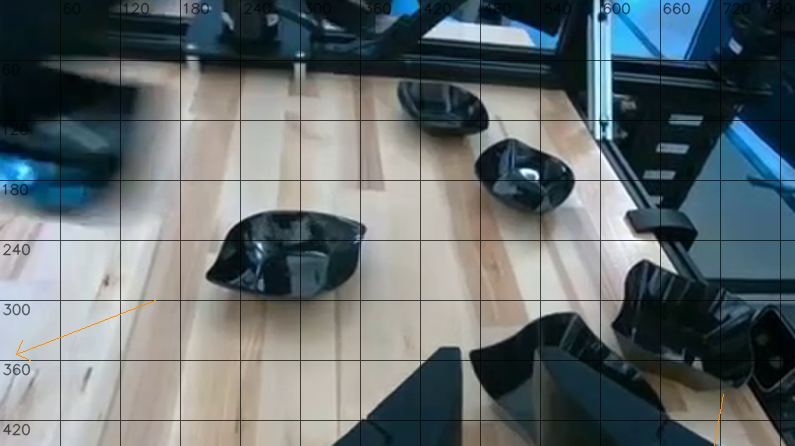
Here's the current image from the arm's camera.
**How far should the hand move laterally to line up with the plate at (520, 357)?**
0.032 meters right

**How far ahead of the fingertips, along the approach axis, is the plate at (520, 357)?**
~0.214 meters

